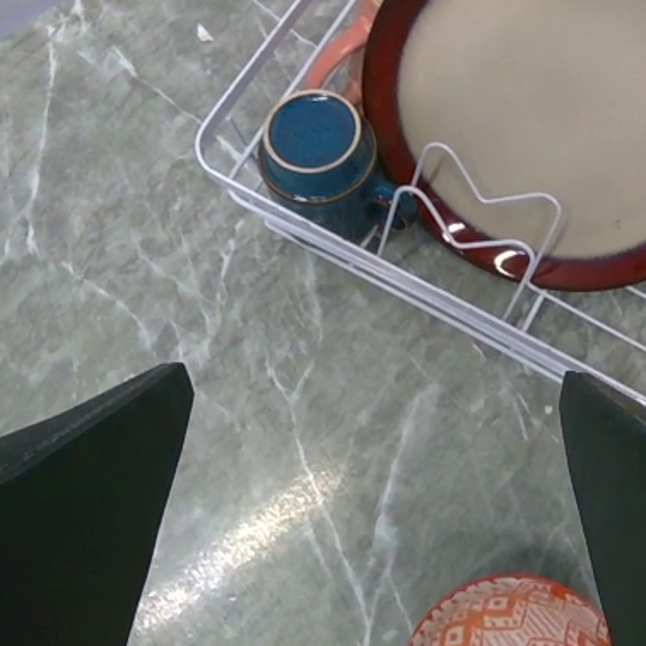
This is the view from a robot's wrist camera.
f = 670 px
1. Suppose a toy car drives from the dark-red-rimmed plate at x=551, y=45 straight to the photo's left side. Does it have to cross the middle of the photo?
yes
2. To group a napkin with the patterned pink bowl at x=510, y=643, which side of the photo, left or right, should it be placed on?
right
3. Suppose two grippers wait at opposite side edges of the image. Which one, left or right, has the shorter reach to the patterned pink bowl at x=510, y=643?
right
